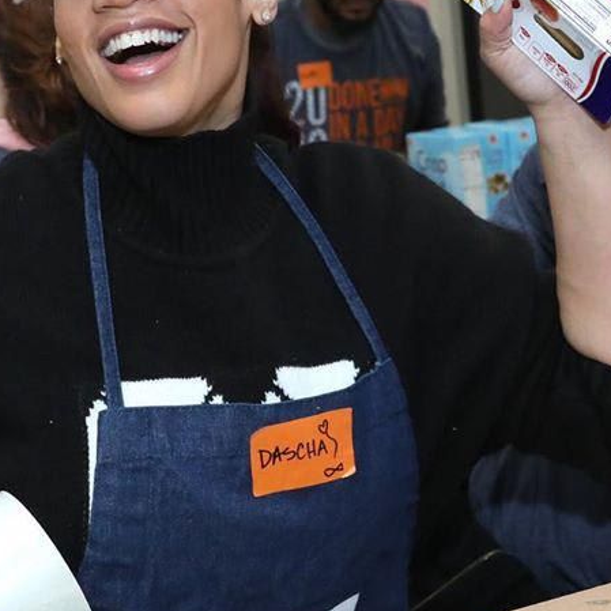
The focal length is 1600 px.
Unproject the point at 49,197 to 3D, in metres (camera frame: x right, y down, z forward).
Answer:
(-0.22, -0.09, 1.35)

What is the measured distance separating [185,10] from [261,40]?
30 centimetres

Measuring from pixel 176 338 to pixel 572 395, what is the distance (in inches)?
15.1

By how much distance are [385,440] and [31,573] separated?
1.49 feet

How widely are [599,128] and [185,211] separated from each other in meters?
0.37

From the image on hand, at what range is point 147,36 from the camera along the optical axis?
1336mm

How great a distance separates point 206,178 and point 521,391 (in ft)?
1.15

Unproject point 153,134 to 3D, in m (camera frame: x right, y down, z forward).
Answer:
(-0.13, -0.15, 1.36)

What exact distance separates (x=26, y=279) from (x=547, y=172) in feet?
1.52

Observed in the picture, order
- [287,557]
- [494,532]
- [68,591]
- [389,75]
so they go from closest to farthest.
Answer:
1. [68,591]
2. [287,557]
3. [494,532]
4. [389,75]

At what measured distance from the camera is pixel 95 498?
4.13 feet

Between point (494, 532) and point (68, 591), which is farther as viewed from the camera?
point (494, 532)

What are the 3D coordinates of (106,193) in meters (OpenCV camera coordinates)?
(-0.17, -0.10, 1.36)

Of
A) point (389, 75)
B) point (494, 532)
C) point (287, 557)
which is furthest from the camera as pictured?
point (389, 75)

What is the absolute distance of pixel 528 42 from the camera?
4.33 feet

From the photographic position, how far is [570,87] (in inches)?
52.5

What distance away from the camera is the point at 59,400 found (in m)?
1.28

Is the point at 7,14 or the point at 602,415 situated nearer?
the point at 602,415

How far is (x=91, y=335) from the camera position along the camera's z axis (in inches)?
50.8

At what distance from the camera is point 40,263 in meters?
1.32

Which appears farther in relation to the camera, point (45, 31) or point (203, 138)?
point (45, 31)

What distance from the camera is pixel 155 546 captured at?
1.26 meters

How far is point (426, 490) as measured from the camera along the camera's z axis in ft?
4.69
